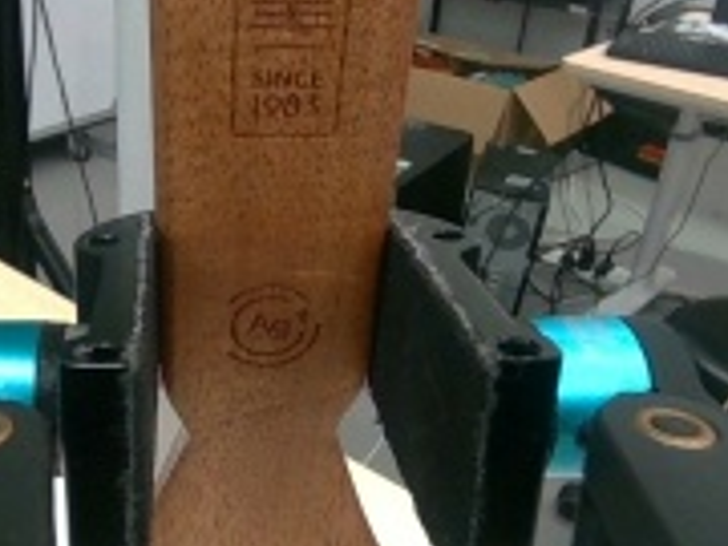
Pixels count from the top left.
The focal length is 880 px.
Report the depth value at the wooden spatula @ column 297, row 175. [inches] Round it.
4in
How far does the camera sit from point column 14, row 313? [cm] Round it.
74cm
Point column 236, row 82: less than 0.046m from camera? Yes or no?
No
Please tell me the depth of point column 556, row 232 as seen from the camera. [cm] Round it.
253cm
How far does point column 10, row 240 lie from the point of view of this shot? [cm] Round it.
160cm
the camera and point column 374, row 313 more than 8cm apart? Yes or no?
Yes
